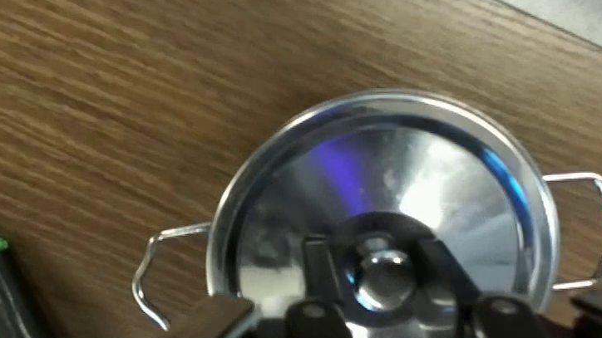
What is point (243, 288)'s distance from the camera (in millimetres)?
179

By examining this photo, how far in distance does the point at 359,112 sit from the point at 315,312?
67 millimetres

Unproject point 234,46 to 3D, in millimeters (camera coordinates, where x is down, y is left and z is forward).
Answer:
(-39, 21, 198)

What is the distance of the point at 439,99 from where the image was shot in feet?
0.56

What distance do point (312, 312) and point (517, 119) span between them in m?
0.12

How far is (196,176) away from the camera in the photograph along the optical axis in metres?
0.20

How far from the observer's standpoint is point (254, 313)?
0.12 meters

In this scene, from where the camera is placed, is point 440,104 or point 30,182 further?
point 30,182

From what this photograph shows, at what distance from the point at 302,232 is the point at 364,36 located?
0.07 metres

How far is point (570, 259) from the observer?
22.1 centimetres

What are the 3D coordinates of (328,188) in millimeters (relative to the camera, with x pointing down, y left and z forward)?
(6, -8, 172)

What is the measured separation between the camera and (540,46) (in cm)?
20.7

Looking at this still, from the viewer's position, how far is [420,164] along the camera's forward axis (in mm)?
172

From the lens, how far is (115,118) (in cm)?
19.9

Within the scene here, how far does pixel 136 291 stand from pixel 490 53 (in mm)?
144

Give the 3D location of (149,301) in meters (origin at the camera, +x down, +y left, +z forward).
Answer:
(0.047, 0.054, 0.211)

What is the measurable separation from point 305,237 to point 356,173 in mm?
23

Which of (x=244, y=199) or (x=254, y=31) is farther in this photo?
(x=254, y=31)

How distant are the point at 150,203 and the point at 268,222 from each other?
0.05 meters

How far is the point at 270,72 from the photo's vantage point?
20.0 centimetres

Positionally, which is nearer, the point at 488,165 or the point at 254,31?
the point at 488,165
